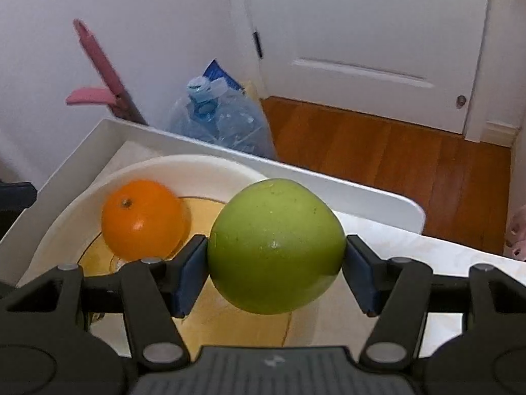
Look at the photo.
Tell me how far into the scene the green apple @ (274, 243) sits, measured from the camera.
A: 222 mm
B: 117 mm
C: 419 mm
B: 117 mm
Along the viewing direction, how far away is the orange?
A: 132 mm
B: 224 mm
B: 224 mm
What gripper opening do I need for the green apple @ (274, 243)?
A: 45 mm
B: 21 mm
A: 45 mm
